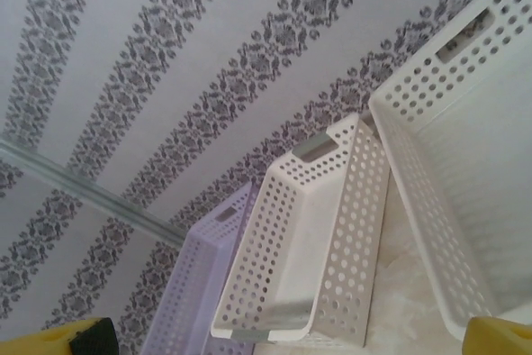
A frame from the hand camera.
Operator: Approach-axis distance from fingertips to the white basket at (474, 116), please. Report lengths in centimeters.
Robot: 33.6 centimeters.
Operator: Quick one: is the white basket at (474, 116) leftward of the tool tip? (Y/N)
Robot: N.
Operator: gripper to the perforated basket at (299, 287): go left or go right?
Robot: Right.
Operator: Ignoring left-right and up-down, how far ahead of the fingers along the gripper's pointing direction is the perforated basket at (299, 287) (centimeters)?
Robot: 33.2 centimeters.
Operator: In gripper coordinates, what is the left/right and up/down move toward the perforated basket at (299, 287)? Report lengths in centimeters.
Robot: Right by 1.6 centimeters / down by 25.8 centimeters.
